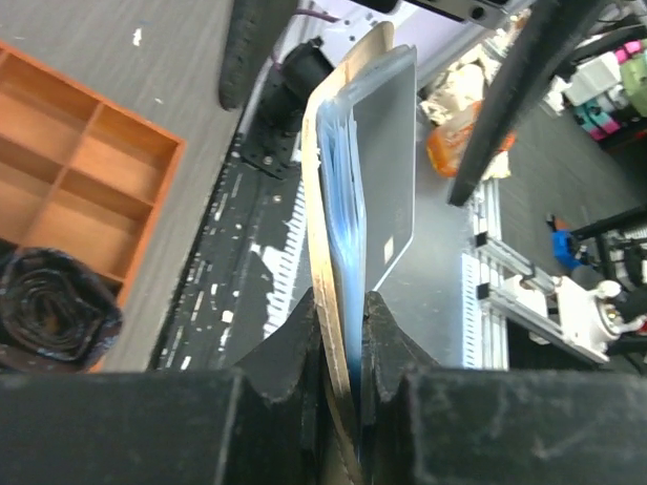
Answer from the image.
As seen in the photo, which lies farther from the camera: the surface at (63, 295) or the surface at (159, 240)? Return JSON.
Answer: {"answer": "surface at (159, 240)"}
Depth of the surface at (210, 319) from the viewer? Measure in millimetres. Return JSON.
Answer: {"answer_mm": 497}
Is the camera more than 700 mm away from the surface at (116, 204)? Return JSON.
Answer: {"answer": false}
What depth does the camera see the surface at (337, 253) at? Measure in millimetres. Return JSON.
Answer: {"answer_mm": 102}
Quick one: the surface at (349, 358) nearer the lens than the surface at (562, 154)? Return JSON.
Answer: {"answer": true}
